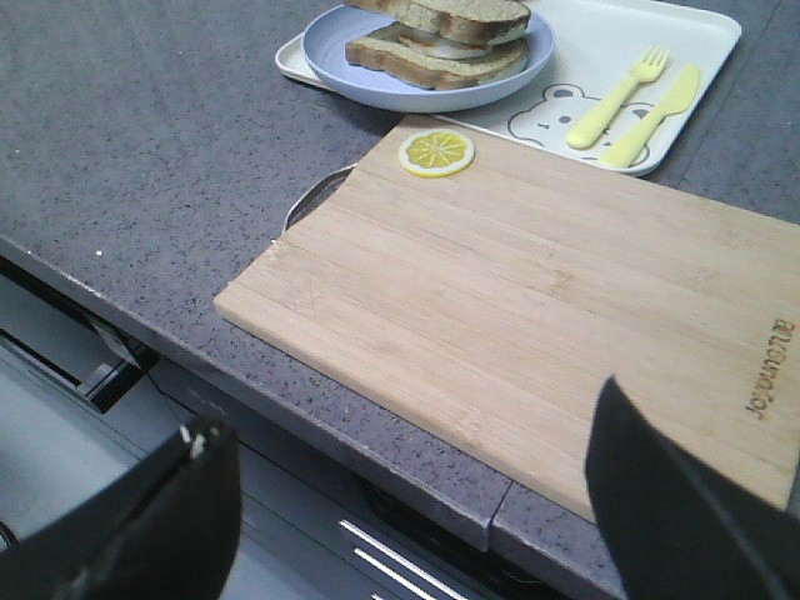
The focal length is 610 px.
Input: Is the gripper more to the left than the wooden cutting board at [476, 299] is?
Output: Yes.
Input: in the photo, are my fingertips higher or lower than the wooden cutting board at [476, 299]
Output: Lower.
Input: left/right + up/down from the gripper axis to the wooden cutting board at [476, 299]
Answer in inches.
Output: Right by 1.8 inches, down by 2.8 inches.
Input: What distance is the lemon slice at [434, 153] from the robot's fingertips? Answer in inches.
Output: 15.1 inches.
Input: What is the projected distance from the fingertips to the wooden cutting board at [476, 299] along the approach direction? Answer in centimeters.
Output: 25.6 centimeters.
